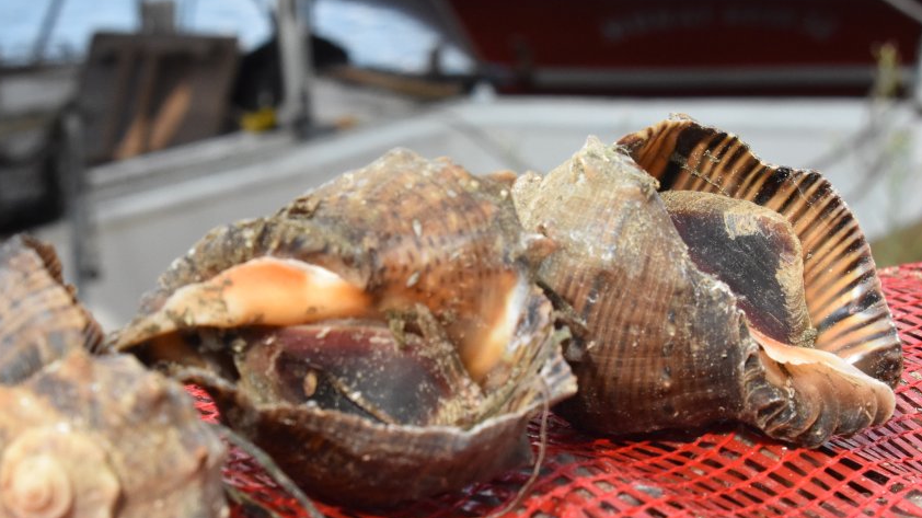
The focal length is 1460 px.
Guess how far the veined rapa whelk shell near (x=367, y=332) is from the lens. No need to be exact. 29 cm
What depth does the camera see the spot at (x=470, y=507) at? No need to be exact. 30 cm
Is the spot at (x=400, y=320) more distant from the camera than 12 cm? yes
